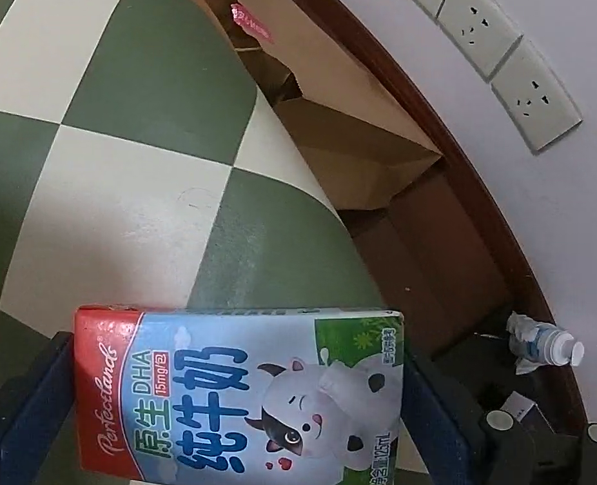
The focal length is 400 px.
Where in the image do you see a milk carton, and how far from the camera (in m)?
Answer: (239,399), 0.092 metres
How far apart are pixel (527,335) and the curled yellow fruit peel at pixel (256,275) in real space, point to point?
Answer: I don't see a curled yellow fruit peel.
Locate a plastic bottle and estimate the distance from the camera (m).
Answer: (548,347), 0.407 metres
